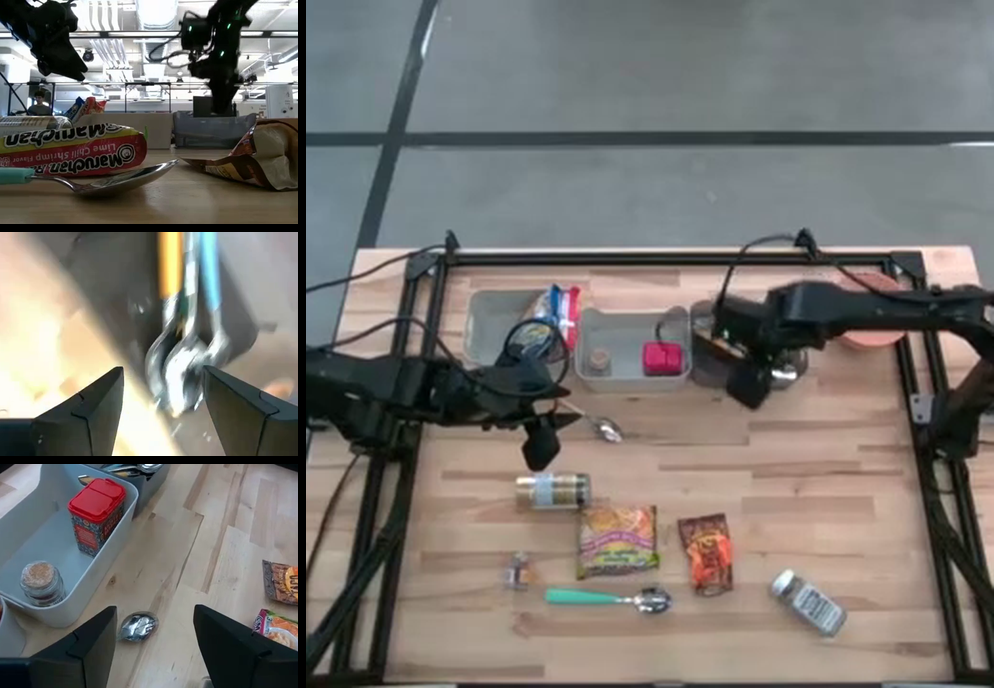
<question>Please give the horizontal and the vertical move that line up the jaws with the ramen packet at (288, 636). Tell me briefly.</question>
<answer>160 mm right and 86 mm down should do it.</answer>
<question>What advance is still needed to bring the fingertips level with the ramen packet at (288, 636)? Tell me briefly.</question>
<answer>Still 98 mm.</answer>
